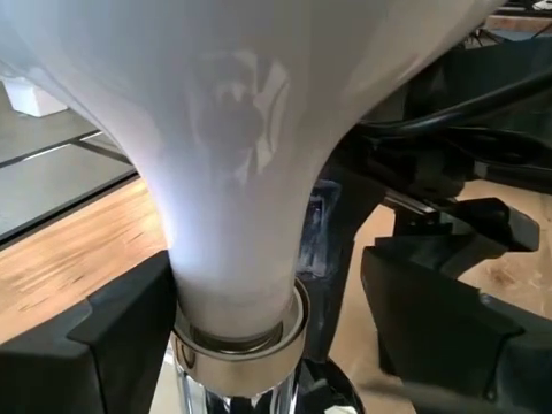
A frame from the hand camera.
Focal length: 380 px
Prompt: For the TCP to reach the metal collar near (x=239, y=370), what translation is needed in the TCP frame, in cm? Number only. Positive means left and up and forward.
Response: 1.0, -1.5, -2.2

